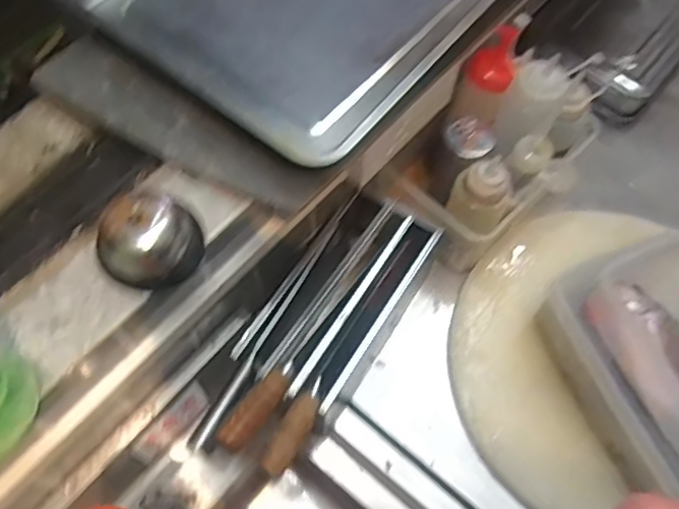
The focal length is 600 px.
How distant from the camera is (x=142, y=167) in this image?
0.600 meters

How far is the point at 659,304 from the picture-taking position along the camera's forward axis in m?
0.661

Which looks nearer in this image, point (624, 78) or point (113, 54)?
point (113, 54)

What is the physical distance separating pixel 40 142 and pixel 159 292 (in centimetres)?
21.4

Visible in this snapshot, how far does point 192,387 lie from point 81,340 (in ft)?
0.680

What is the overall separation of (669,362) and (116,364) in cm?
54.3

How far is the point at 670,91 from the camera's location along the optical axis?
3.323ft

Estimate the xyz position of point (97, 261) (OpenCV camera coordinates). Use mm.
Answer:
(-220, 6, 547)

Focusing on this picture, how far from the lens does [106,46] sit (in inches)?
24.92

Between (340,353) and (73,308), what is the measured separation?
0.889ft

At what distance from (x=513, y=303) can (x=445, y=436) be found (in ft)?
0.600

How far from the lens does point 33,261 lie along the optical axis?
0.554m

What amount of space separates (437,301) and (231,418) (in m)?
0.347

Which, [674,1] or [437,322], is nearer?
[437,322]

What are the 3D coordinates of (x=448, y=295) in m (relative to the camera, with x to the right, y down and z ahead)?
(0.150, 0.056, 0.829)

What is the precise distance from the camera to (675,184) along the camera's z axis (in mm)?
960

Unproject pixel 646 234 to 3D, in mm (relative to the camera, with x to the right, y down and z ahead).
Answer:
(430, -28, 844)

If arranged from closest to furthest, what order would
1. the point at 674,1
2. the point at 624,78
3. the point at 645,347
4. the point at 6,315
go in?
the point at 6,315, the point at 645,347, the point at 624,78, the point at 674,1

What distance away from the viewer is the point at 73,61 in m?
0.634

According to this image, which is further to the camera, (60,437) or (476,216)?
(476,216)

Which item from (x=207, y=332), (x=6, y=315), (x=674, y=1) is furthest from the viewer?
(x=674, y=1)

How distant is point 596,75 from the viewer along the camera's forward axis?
90.3 centimetres

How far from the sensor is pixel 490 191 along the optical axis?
683 mm
